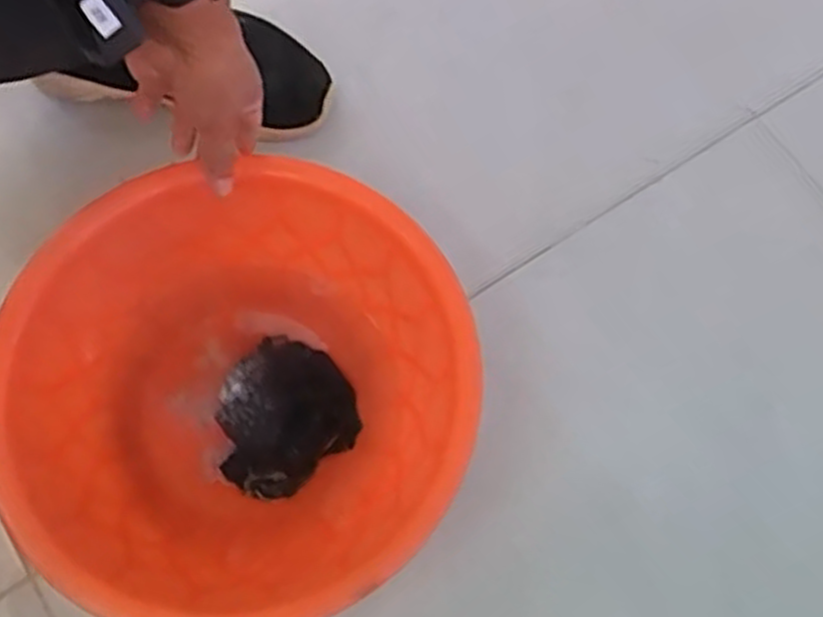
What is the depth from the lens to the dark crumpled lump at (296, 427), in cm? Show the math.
Opposite edges: (283, 336), (283, 498)
True size across the view ≈ 13.5 cm
Apparent size = 498 - 336 = 162 px
Focal length ≈ 780 px
Depth = focal length × true size / apparent size = 780 × 13.5 / 162 = 65.0 cm
